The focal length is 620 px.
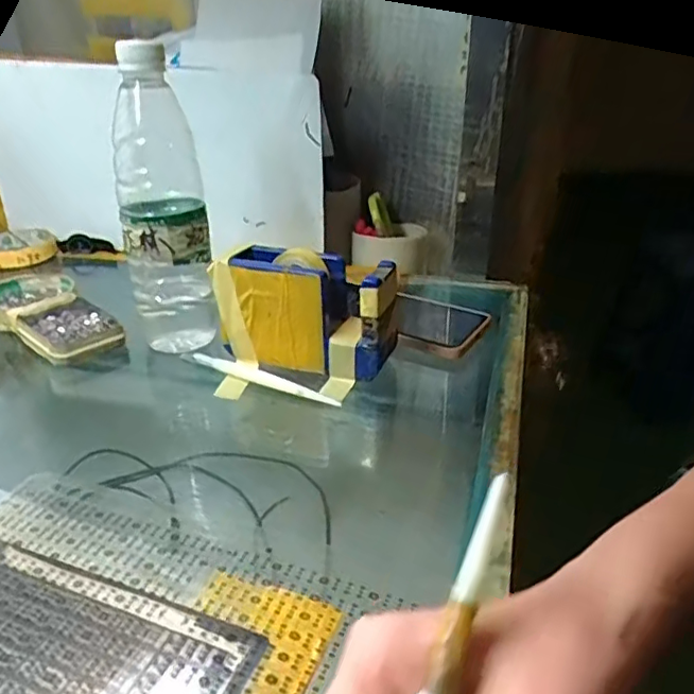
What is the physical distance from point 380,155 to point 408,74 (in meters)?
0.099

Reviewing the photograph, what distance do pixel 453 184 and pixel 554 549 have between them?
0.389 metres

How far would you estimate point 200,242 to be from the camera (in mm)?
479

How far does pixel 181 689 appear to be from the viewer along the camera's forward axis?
236 mm

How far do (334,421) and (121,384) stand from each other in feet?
0.935

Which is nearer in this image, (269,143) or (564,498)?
(564,498)

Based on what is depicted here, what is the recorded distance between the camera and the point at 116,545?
307 millimetres

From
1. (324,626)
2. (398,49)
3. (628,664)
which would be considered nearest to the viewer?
(628,664)

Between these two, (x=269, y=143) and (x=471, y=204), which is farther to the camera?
(x=471, y=204)

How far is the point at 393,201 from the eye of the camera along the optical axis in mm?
779

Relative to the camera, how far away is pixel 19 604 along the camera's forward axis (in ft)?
0.906

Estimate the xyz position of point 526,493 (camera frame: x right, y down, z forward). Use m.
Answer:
(0.163, 0.133, 0.560)

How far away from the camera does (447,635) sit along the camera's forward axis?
0.162 m

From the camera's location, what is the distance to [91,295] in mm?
756

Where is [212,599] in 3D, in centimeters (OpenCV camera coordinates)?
(-6.0, 11.2, 27.5)

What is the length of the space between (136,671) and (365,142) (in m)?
0.652

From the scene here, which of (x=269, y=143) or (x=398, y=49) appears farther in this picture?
(x=398, y=49)

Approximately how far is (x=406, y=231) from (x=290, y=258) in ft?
0.964

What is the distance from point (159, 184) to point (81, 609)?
32.4 cm

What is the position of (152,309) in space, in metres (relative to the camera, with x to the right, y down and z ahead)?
(-0.155, -0.030, 0.493)

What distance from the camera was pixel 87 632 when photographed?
26.2 cm

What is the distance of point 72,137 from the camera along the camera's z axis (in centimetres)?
70.5

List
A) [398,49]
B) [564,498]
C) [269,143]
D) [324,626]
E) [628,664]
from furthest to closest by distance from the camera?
[398,49]
[269,143]
[564,498]
[324,626]
[628,664]
